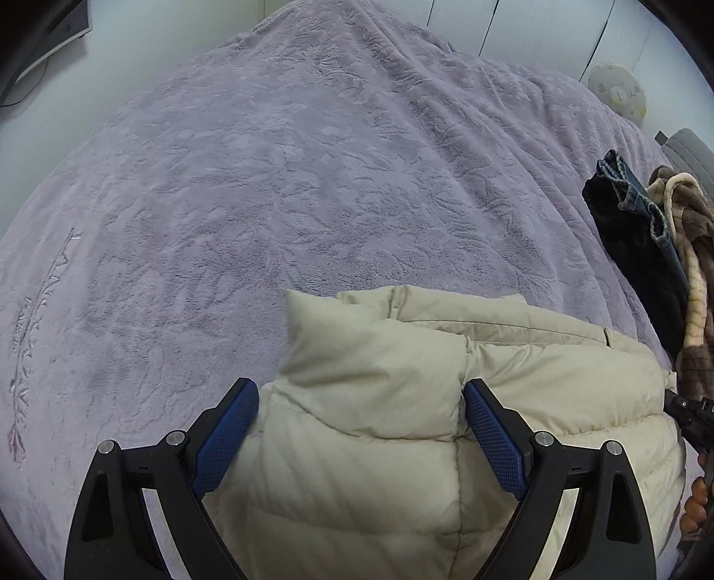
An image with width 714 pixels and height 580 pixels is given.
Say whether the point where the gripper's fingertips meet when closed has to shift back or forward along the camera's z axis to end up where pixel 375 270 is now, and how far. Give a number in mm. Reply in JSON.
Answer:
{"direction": "forward", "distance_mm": 38}

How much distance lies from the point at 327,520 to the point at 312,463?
0.091 feet

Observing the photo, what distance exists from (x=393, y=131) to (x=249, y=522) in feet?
1.120

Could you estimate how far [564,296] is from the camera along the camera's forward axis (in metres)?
0.178

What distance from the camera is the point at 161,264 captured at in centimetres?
14.6

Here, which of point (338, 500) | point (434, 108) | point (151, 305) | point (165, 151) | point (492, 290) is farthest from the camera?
point (434, 108)

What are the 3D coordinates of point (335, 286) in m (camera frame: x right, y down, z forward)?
(-0.013, -0.010, 0.159)

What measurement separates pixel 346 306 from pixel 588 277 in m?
0.235

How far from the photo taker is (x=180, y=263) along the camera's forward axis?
14.8cm

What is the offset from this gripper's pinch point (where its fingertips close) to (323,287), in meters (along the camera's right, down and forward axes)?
(-0.020, -0.044, 0.027)

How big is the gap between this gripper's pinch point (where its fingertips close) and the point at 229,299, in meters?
0.084

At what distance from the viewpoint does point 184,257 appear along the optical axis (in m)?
0.151

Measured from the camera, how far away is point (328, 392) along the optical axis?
112 mm

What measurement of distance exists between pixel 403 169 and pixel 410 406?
201 millimetres

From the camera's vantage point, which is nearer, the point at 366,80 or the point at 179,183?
the point at 179,183

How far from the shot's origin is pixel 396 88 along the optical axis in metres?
0.294

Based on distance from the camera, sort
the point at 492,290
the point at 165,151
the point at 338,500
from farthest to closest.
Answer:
the point at 165,151
the point at 492,290
the point at 338,500

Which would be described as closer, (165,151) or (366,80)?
(165,151)

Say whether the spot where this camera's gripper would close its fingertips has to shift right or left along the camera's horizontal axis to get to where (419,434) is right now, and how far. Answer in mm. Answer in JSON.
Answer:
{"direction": "right", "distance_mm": 26}

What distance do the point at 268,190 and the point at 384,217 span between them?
0.090 m

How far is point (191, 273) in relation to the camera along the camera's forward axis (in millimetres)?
147

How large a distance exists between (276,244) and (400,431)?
13.0 centimetres

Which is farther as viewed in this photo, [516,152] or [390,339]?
[516,152]

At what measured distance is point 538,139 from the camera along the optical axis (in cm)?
35.4

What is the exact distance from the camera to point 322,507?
8.9 cm

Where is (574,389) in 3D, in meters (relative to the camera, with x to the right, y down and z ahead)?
(0.121, 0.048, 0.113)

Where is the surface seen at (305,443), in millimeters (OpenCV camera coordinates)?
(-22, 58, 102)
